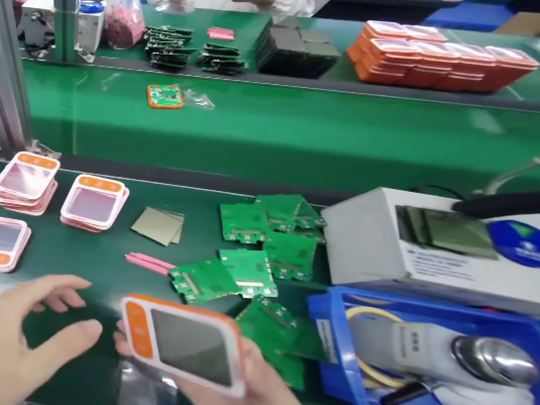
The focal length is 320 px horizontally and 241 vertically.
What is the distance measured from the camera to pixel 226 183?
53.3cm

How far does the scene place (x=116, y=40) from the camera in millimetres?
605

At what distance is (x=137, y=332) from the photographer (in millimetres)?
233

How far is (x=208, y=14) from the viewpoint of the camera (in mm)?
890

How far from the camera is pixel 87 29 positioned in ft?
1.710

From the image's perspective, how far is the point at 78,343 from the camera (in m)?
0.187

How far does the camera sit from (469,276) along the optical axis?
473mm

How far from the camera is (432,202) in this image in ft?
1.668

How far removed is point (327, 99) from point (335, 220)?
0.370m

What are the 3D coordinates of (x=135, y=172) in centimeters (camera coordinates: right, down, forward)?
(-16.9, -5.2, 45.9)

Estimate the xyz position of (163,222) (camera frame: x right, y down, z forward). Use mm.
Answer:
(-124, 41, 450)

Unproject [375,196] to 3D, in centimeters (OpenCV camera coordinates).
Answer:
(10.4, -1.2, 49.6)

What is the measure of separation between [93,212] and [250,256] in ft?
0.725

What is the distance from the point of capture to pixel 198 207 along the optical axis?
1.610ft
